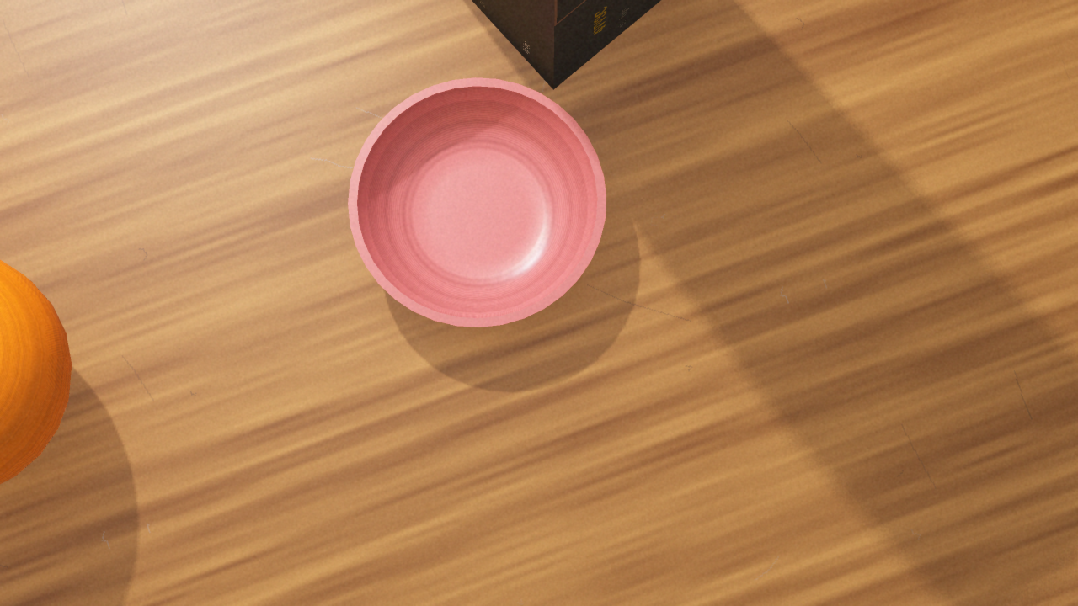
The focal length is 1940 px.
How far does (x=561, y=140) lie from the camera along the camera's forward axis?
2.147ft

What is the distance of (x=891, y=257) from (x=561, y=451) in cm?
13.1

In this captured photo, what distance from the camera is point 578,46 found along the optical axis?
65.0 cm

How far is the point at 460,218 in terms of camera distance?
0.659 metres

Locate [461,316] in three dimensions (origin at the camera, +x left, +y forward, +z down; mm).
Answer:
(25, 637, 4)

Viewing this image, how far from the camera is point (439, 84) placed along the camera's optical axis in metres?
0.652

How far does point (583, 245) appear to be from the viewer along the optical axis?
0.644 metres

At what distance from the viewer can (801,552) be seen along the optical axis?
0.639m

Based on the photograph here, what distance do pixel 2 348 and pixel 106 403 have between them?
6.8 centimetres

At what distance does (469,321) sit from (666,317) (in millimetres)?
69

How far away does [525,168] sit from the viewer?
66.3 cm

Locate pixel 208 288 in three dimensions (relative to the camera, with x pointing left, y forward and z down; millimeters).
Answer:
(112, 658, -5)

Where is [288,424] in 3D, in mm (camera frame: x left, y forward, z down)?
(84, 648, 41)

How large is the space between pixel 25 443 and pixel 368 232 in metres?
0.130

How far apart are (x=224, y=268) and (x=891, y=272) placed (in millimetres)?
227

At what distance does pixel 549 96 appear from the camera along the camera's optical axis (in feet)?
2.206

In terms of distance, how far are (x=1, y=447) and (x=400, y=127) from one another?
0.551 ft

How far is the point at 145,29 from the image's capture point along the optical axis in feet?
2.224
